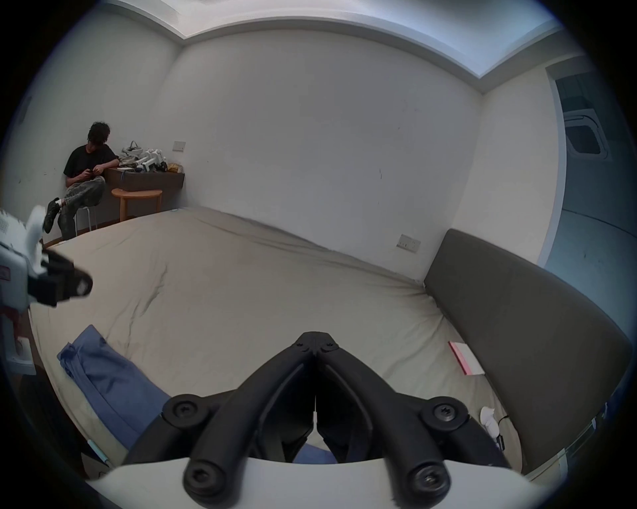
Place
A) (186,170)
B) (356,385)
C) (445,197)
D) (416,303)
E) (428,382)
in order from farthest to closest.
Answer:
1. (186,170)
2. (445,197)
3. (416,303)
4. (428,382)
5. (356,385)

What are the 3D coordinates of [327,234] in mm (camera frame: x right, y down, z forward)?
(64, -147, 1378)

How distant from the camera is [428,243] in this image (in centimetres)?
129.7

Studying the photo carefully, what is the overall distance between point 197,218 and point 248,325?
3.269 feet

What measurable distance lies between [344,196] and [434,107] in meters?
1.061

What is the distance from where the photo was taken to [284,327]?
542mm

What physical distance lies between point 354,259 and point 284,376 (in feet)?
4.309

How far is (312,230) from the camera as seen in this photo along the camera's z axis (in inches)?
54.41

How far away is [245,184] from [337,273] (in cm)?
98.4

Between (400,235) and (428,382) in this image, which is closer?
(428,382)

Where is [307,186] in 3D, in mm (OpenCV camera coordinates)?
(-82, -492, 1287)

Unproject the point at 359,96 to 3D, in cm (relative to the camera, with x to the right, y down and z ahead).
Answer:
(29.7, -115.1, 103.0)

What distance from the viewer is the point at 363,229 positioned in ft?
4.379

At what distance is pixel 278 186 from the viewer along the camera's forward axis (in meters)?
1.308

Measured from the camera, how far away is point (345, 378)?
0.066 metres

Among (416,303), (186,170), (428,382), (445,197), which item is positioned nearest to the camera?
(428,382)

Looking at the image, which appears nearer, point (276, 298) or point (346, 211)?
point (276, 298)

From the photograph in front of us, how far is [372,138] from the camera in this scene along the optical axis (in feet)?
3.695

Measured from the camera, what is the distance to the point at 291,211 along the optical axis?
1.358m

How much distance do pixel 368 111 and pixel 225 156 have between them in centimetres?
115.1

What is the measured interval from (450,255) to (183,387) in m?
1.473

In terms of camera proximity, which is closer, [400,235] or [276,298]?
[276,298]

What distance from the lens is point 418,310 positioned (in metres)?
0.917
